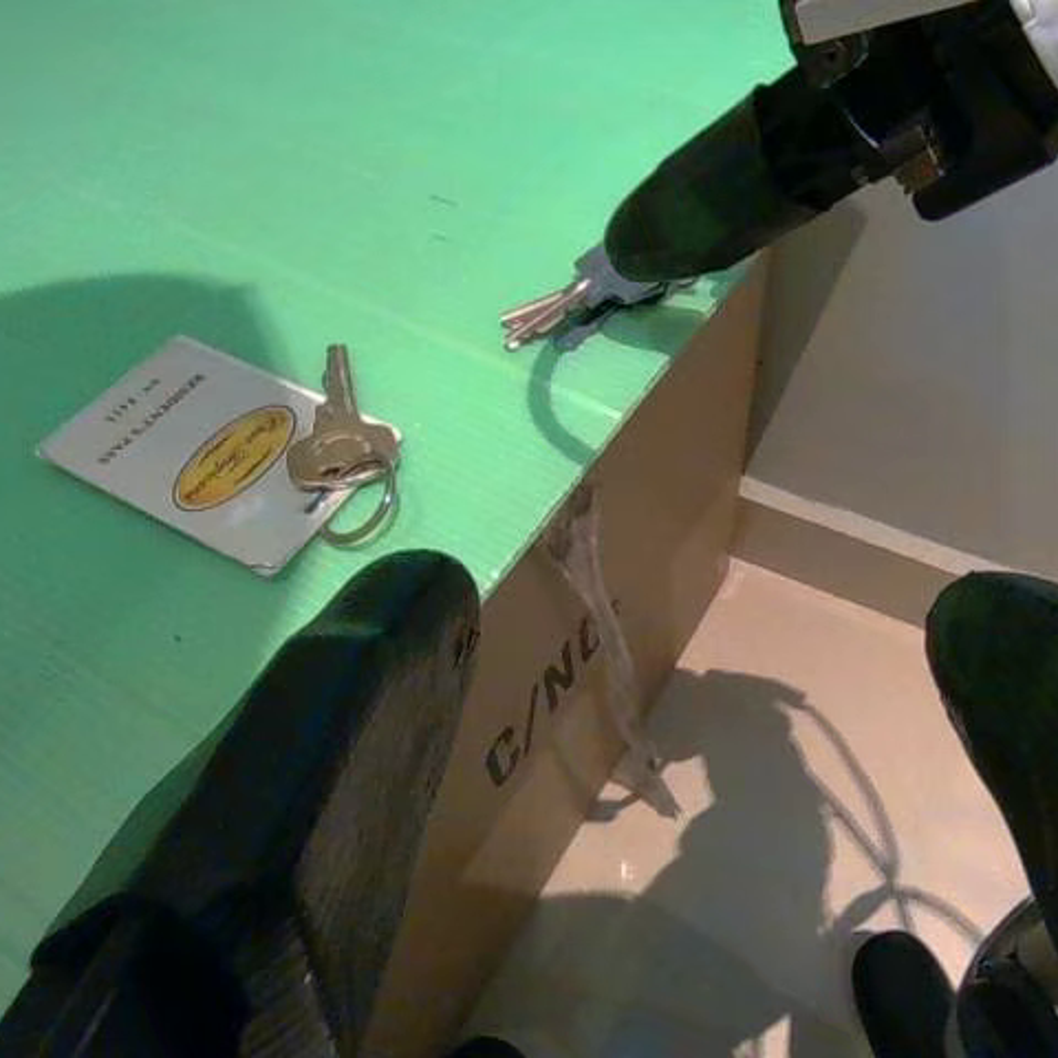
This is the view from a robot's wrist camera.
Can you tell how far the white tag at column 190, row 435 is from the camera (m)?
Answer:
0.231 meters
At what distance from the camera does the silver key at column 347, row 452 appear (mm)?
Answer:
228 millimeters
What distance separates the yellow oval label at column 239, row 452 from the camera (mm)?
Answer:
228 millimeters
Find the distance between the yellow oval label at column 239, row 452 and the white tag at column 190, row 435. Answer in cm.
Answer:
1.5 centimeters
